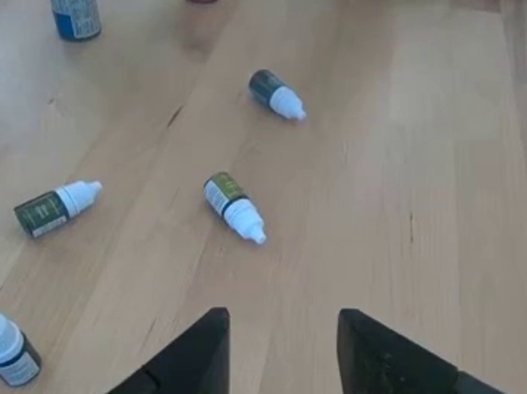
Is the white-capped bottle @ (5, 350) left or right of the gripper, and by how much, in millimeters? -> left 104mm
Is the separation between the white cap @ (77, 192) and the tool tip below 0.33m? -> yes
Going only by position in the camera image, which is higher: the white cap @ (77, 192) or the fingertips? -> the white cap @ (77, 192)
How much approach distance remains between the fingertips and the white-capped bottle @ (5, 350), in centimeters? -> ~7.1cm
